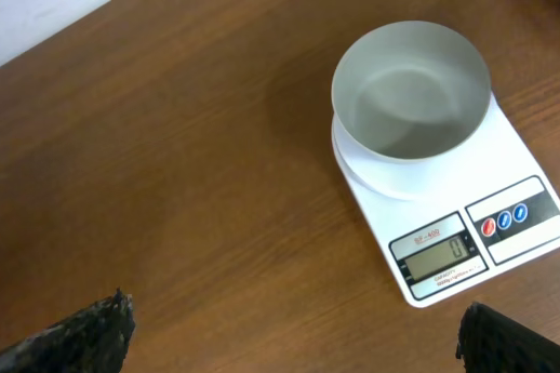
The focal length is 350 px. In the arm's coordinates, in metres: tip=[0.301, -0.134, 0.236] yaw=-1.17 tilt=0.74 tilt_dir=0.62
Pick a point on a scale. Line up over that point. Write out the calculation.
Scale: pixel (464, 210)
Where the gripper would land: (352, 298)
Error right in the image: about 0.099 m
Error up in the image: about 0.075 m
Image right, in the arm's axes = (cos(yaw), sin(yaw)) = (cos(-1.17), sin(-1.17)) = (0.390, -0.921)
Image up, in the arm's axes = (-sin(yaw), cos(yaw)) = (0.921, 0.390)
Move = error right * image right + error up * image up = 0.099 * (0.390, -0.921) + 0.075 * (0.921, 0.390) = (0.108, -0.062) m
Goal = tip + move = (0.301, -0.134) + (0.108, -0.062) = (0.409, -0.196) m
Length of the move = sqrt(0.108^2 + (-0.062)^2) = 0.125 m
Lined up to begin with (within 0.02 m)? 0.125 >= 0.02, so no
